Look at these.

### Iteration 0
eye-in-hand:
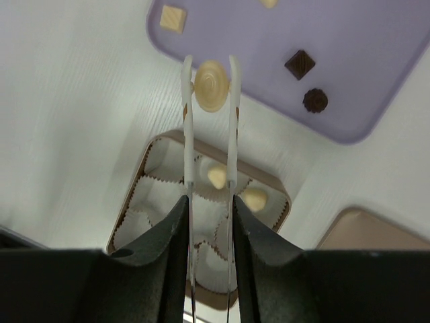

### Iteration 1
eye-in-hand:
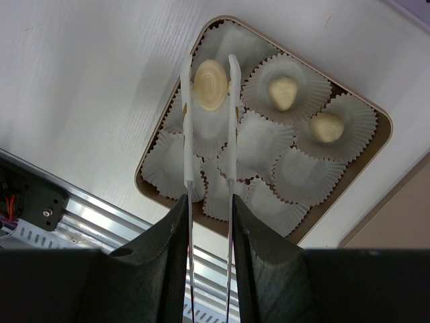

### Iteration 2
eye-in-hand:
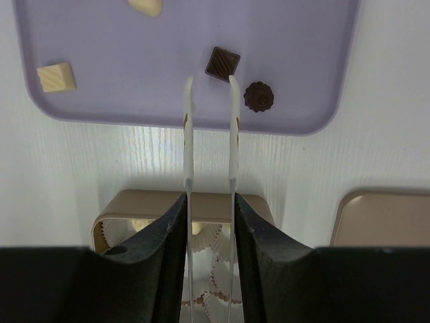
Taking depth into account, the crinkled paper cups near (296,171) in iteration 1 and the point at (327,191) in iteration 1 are 4 cm apart.
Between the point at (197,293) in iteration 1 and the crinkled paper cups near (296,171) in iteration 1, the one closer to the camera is the crinkled paper cups near (296,171) in iteration 1.
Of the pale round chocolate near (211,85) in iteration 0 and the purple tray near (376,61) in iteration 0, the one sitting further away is the purple tray.
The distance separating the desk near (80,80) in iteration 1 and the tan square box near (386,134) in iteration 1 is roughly 31 cm.
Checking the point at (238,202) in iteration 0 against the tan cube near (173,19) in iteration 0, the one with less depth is the point at (238,202) in iteration 0.
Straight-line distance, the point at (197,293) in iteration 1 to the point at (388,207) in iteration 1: 28 cm.
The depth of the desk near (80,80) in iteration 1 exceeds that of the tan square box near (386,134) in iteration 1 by 6 cm.
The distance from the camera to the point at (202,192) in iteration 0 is 34 cm.
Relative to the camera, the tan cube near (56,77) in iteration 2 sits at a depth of 25 cm.
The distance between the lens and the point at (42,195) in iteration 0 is 39 cm.
